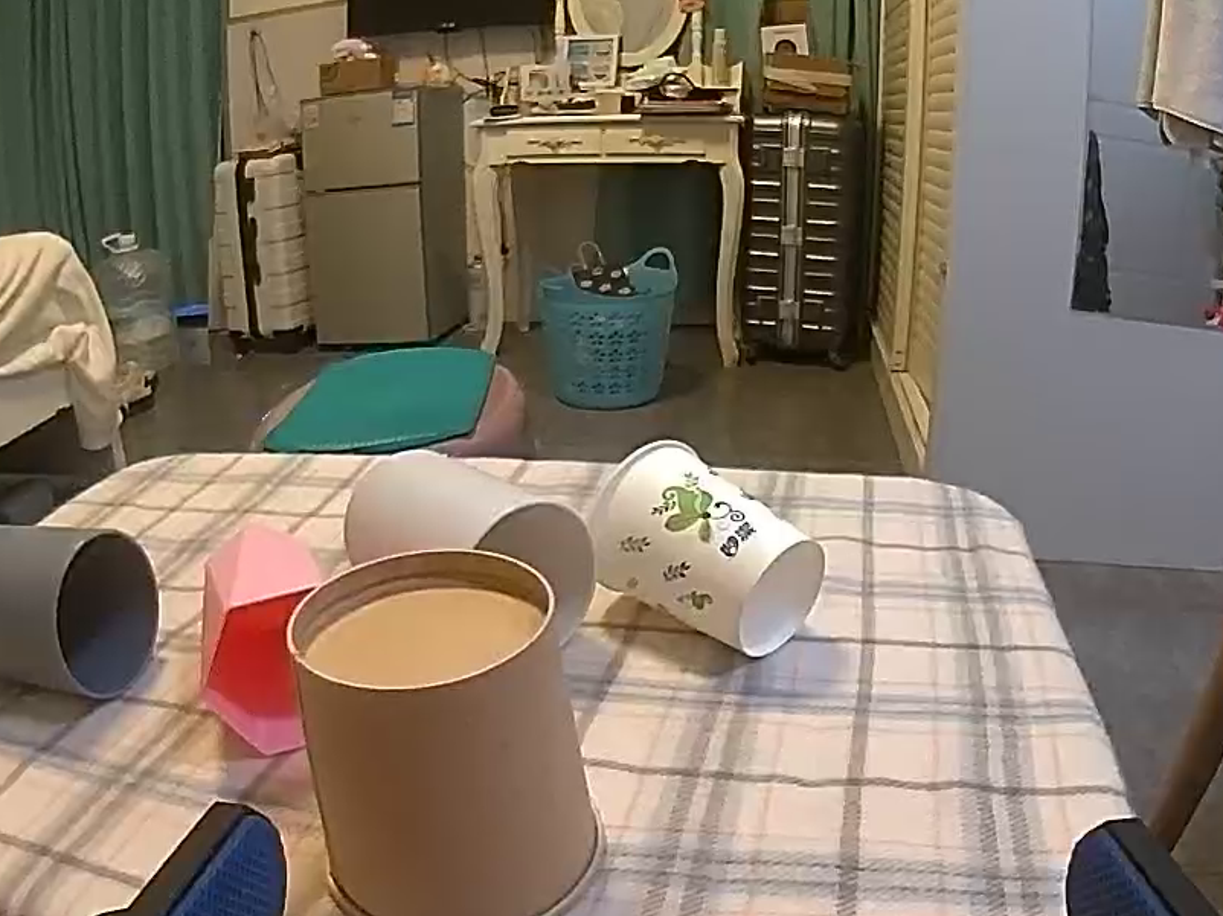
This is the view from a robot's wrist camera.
Of the grey cup at [25, 602] and the brown paper cup at [439, 727], the lower depth value goes to the brown paper cup.
Straight-line distance, the grey cup at [25, 602] to the white cup at [685, 541]: 273 mm.
Tip to tip, the white cup at [685, 541] measures about 99 mm.
The true width of the white cup at [685, 541] is 57 mm.
In this image, the depth of the white cup at [685, 541] is roughly 371 mm.
